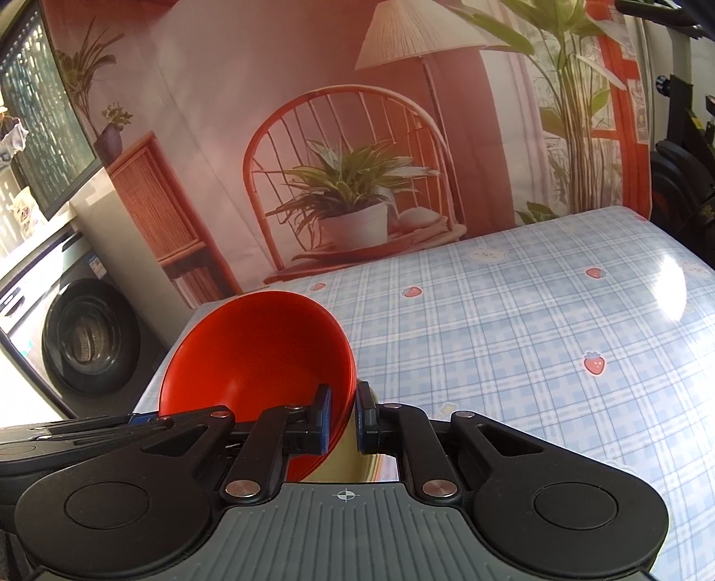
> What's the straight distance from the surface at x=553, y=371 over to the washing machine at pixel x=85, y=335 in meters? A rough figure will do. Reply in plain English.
Straight-line distance, the surface at x=553, y=371 to the washing machine at pixel x=85, y=335: 1.62 m.
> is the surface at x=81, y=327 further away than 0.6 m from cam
yes
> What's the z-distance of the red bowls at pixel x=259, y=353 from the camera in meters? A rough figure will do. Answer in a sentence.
Relative to the camera, the red bowls at pixel x=259, y=353 sit at a depth of 0.20 m.
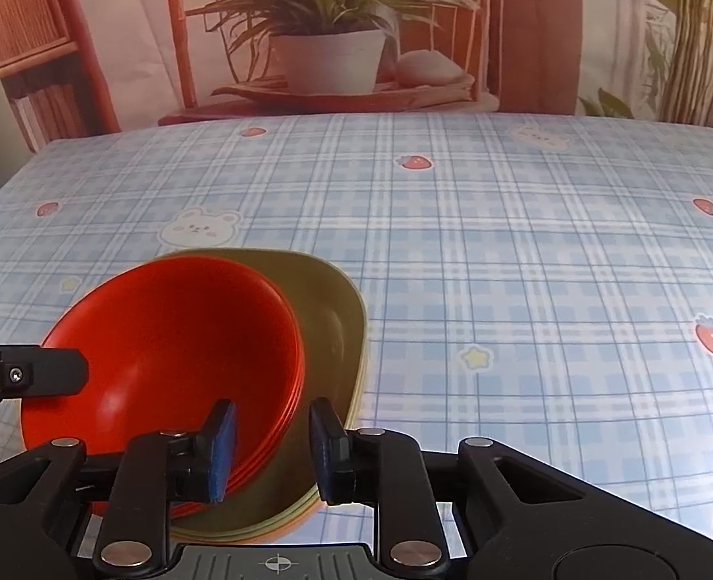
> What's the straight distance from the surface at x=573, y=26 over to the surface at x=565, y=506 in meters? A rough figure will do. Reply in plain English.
Straight-line distance, the surface at x=573, y=26 to the surface at x=565, y=506: 0.64 m.
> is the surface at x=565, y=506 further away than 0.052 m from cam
yes
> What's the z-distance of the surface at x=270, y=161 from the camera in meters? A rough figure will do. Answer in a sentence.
Relative to the camera, the surface at x=270, y=161 sits at a depth of 0.44 m.
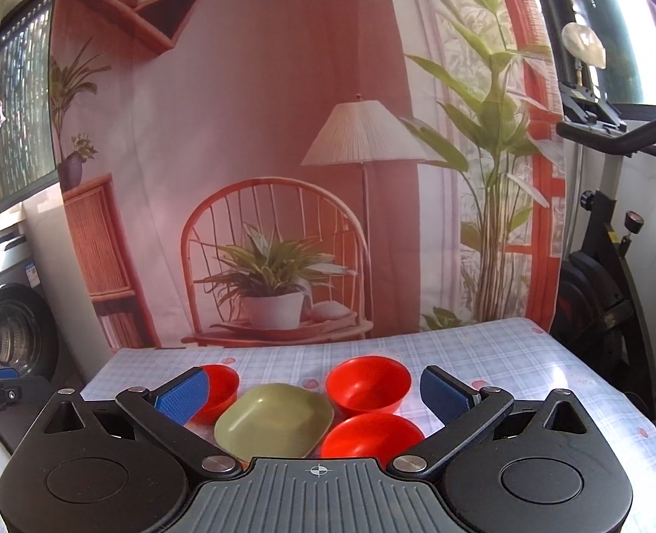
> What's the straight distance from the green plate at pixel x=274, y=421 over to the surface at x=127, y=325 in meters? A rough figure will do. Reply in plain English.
Straight-line distance, the green plate at pixel x=274, y=421 to the surface at x=127, y=325: 0.55 m.
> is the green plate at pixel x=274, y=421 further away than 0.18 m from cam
yes
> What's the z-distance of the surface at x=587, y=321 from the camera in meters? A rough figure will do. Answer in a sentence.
Relative to the camera, the surface at x=587, y=321 sits at a depth of 0.66 m.
